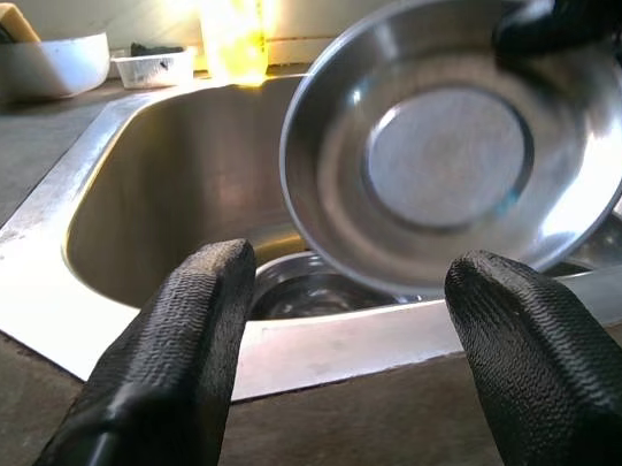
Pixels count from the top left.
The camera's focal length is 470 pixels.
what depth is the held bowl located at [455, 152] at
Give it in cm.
26.8 cm
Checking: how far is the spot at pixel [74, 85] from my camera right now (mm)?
470 mm
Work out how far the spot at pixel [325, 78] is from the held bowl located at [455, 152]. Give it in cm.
8.8 cm
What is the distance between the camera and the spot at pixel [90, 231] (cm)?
23.3 cm
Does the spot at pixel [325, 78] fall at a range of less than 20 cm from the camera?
No
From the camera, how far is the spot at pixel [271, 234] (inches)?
22.7 in
